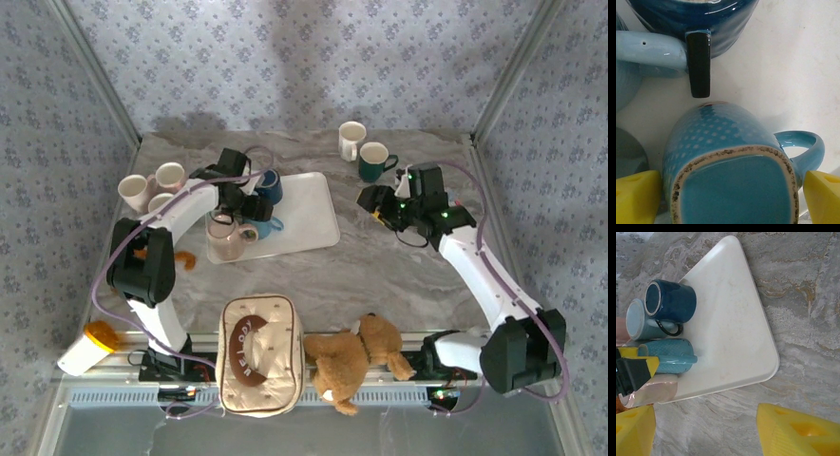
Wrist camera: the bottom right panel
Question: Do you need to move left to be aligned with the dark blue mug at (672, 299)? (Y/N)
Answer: Y

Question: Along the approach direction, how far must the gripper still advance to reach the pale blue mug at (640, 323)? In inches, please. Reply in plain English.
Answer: The fingertips would come level with the pale blue mug at (640, 323) after a forward move of 13.1 inches.

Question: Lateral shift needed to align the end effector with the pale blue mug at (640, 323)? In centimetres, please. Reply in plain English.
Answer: With respect to the gripper tips, the lateral displacement of the pale blue mug at (640, 323) is 14.6 centimetres left.

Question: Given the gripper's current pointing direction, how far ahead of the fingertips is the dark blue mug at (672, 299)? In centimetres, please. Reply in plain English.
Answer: To be level with the dark blue mug at (672, 299), the gripper must still advance 30.5 centimetres.

